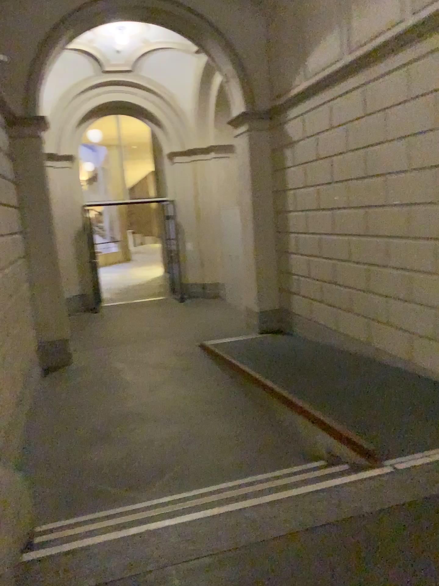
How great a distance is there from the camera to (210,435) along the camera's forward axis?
4027mm

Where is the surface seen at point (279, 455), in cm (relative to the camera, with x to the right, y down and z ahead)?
(44, 123, 355)

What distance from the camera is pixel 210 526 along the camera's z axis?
2207 millimetres

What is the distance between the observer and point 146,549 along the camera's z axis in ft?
6.90

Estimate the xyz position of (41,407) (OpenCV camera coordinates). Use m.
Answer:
(-1.76, 1.20, 4.82)

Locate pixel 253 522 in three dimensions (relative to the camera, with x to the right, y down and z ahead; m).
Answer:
(0.16, 1.08, 2.22)

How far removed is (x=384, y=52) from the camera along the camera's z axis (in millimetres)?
4234

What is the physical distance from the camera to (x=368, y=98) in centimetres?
451

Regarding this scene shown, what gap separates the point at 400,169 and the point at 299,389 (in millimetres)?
2083

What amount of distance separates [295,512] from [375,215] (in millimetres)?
3163

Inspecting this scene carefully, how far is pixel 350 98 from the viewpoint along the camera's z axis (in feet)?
15.7

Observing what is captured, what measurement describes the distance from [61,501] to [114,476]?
1.29ft

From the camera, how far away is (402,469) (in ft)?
8.41

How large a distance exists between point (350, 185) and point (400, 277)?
3.76ft

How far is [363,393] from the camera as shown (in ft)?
12.6

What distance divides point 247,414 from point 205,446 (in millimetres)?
649

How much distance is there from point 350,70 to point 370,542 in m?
4.23

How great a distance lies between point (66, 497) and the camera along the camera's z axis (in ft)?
10.7
